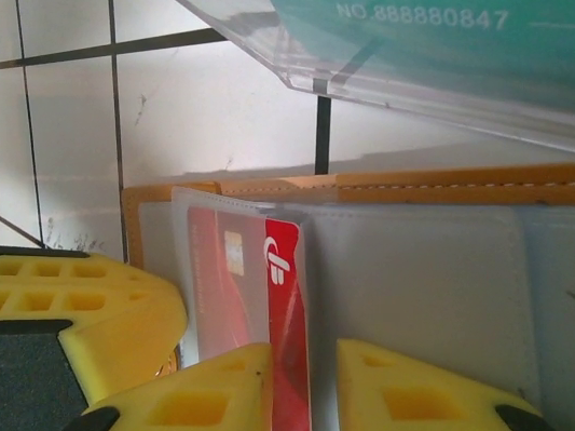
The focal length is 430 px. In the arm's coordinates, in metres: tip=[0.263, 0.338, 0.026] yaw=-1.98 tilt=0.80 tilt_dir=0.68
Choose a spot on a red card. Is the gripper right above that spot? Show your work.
Red card: at (286, 319)
Spot straight below the gripper: (305, 362)
Gap right in the image ≈ -0.005 m
Gap up in the image ≈ 0.009 m
Image right, in the arm's axes = (cos(yaw), sin(yaw)) = (cos(-1.98), sin(-1.98)) = (-0.398, -0.917)
Image up, in the arm's axes = (-sin(yaw), cos(yaw)) = (0.917, -0.398)
Move = gap right · image right + gap up · image up = -0.005 · (-0.398, -0.917) + 0.009 · (0.917, -0.398) = (0.010, 0.001) m
Goal = tip + move = (0.263, 0.338) + (0.010, 0.001) = (0.273, 0.339) m
Distance to move = √(0.010² + 0.001²) = 0.010 m
Lined up (within 0.02 m)? 0.010 < 0.02, so yes
